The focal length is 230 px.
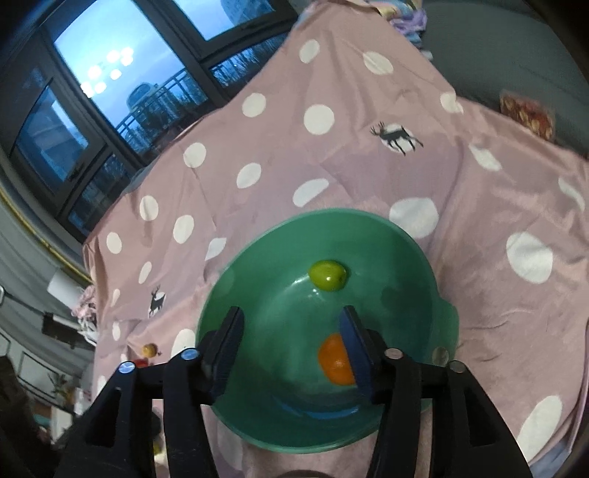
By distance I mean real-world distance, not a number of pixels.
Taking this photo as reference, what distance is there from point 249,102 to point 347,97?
24.5 cm

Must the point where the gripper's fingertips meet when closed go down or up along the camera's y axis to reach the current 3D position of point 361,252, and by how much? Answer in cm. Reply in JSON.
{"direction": "up", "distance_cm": 3.6}

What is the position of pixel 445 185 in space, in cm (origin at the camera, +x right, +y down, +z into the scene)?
(21.2, -9.3, 25.6)

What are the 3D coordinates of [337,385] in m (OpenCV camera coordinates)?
(0.039, 0.121, 0.177)

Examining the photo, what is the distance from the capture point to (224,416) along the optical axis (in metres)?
0.128

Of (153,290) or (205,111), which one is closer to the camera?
(153,290)

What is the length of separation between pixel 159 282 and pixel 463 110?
768mm

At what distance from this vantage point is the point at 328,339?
17.0 cm

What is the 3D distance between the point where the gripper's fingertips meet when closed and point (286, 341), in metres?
0.116

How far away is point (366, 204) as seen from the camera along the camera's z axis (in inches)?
11.56

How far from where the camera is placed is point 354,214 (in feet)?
0.628

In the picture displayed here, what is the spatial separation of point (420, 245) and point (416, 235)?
0.015m

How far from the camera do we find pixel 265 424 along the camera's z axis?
0.138 metres

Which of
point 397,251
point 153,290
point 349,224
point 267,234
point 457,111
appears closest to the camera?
point 397,251

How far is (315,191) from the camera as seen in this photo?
36.2cm

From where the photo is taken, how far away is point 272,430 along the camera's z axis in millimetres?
128

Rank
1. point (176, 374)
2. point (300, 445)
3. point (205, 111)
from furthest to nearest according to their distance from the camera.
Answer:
1. point (205, 111)
2. point (300, 445)
3. point (176, 374)

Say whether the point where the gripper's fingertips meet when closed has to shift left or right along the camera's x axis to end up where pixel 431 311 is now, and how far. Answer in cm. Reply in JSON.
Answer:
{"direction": "right", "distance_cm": 8.1}

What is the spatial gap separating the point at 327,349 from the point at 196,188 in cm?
48.6

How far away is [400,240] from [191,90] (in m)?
1.291

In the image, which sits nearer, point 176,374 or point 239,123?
point 176,374

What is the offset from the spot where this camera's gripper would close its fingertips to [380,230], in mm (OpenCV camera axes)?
(71, -54, 47)

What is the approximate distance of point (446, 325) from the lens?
103mm

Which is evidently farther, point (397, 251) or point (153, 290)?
point (153, 290)

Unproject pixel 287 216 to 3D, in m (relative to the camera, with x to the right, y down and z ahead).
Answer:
(-0.010, -0.057, 0.362)

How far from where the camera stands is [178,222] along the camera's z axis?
501 millimetres

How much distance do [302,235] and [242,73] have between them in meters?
1.252
